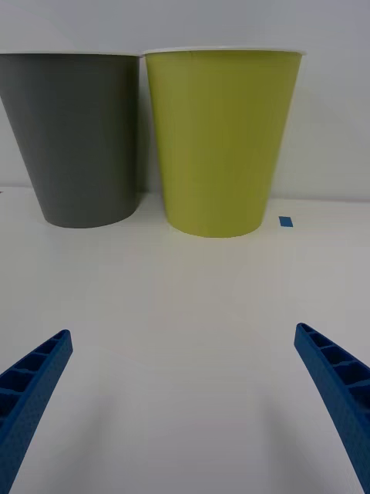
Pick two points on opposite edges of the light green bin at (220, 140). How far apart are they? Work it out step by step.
True size ≈ 22.6 cm
Edges: (223, 50), (223, 237)
Size in pixels = 237 - 50 = 187 px
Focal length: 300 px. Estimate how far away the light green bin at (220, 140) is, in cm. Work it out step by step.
Distance from the camera = focal length × true size / size in pixels = 300 × 22.6 / 187 = 36.3 cm
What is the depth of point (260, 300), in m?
0.317
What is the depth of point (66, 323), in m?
0.287
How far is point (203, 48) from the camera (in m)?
0.304
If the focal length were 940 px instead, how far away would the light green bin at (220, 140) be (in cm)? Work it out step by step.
Distance from the camera = focal length × true size / size in pixels = 940 × 22.6 / 187 = 113.6 cm
